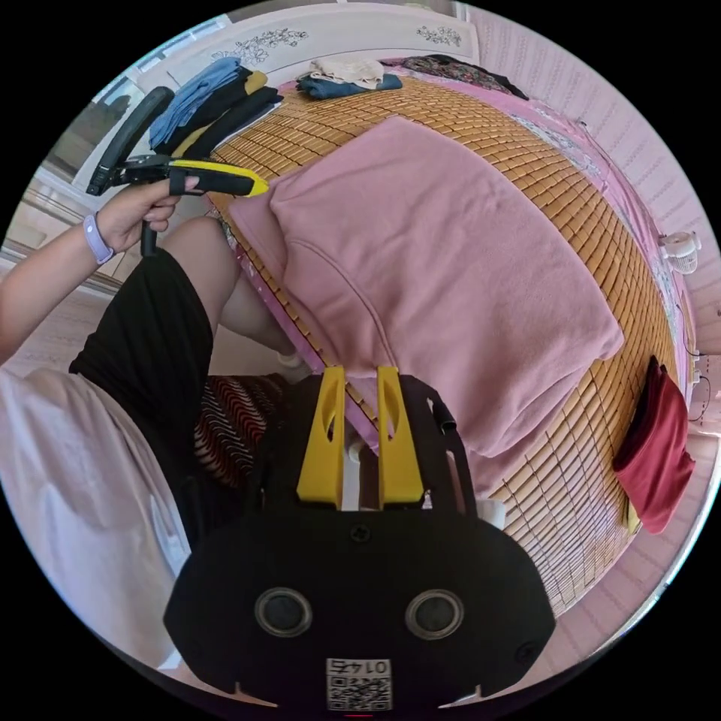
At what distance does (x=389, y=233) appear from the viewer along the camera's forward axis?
201 mm

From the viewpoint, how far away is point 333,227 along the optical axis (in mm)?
214

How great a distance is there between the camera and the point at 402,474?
0.064 metres

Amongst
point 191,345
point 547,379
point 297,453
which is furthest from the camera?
point 191,345

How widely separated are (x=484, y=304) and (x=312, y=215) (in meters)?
0.227

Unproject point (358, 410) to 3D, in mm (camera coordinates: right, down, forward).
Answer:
(-4, 43, 216)

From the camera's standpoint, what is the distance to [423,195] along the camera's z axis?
194 mm

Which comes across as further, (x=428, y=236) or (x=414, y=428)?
(x=428, y=236)

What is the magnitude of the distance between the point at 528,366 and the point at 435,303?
11.6cm

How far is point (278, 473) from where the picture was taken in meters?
0.063

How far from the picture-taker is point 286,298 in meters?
0.228

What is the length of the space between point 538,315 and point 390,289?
164 millimetres

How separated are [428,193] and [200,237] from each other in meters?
0.352

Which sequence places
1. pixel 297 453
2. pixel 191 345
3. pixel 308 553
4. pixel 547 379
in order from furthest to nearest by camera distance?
pixel 191 345 → pixel 547 379 → pixel 297 453 → pixel 308 553

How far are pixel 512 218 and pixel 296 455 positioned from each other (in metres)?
0.307

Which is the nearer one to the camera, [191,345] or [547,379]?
[547,379]

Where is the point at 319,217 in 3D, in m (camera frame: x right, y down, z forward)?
(-0.053, -0.186, 0.217)

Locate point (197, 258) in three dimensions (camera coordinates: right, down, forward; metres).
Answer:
(-0.259, -0.172, 0.241)

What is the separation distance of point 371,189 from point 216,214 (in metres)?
0.292

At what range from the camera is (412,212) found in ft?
0.646

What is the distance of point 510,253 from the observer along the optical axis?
179 millimetres

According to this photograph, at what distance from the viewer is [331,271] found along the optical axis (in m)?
0.212

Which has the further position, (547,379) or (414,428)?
(547,379)
